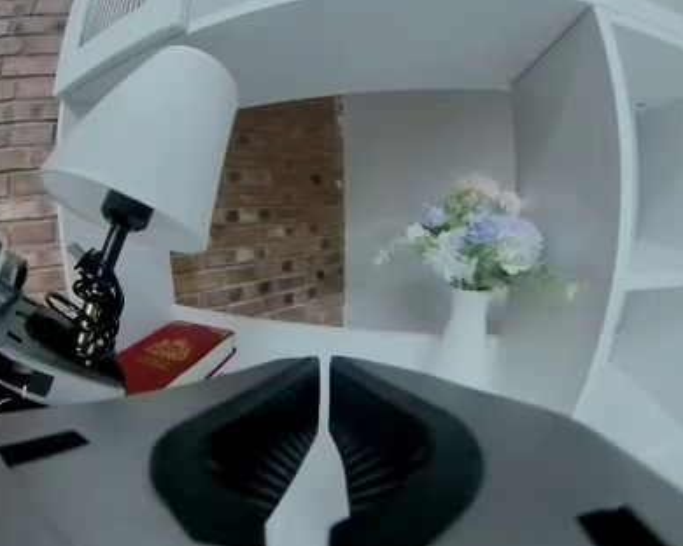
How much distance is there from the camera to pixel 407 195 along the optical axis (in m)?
0.824

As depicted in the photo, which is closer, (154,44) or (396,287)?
(154,44)

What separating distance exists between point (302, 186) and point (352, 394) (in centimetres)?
83.7

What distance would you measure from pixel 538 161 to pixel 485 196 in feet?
0.276

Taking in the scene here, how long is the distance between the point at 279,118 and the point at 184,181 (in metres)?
0.723

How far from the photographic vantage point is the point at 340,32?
0.209 metres

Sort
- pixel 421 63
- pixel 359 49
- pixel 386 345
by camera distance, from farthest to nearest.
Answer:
pixel 386 345, pixel 421 63, pixel 359 49

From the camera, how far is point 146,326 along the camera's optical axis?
1.569 ft

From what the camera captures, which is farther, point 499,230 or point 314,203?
point 314,203

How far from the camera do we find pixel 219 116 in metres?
0.183

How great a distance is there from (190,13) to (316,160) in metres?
0.709

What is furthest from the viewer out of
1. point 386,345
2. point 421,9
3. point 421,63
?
point 386,345

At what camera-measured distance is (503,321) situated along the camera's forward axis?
413 millimetres

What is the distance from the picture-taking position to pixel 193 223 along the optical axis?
17.5cm

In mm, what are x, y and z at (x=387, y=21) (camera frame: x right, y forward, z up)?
(51, 191, 246)

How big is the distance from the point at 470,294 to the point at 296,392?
293 mm

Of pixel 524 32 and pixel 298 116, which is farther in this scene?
pixel 298 116

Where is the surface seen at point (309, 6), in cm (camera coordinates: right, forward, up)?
(-2.6, 16.6, 23.9)

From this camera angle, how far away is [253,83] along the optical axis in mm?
318

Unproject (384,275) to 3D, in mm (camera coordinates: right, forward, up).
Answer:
(153, 942, -11)

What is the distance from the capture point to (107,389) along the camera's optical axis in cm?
15.8

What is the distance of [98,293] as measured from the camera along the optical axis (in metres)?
0.163

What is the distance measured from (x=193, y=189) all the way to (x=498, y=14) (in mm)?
320
